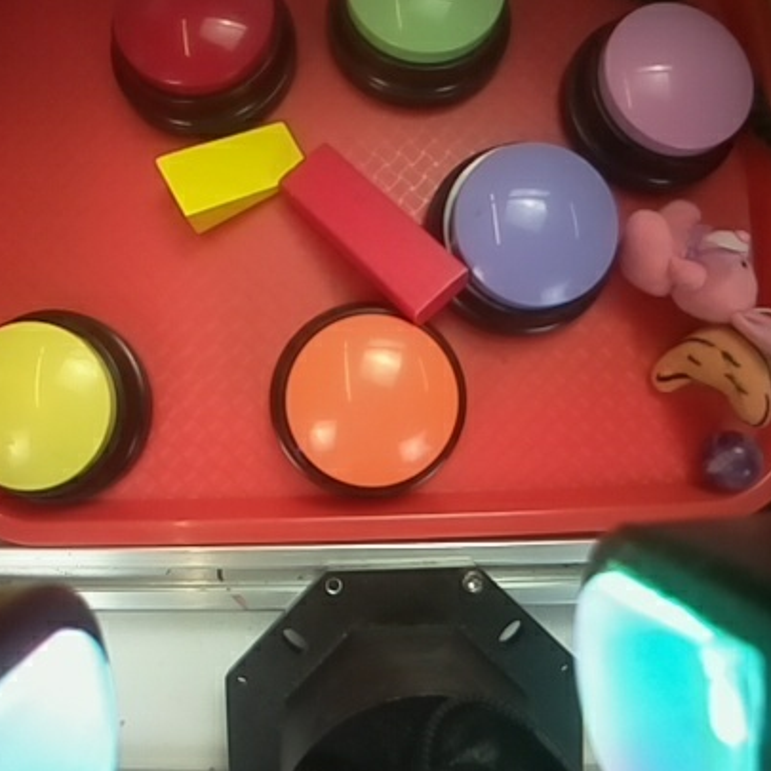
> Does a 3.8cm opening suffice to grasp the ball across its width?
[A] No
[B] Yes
[B]
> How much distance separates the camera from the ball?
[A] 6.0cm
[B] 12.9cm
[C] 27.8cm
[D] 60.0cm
[C]
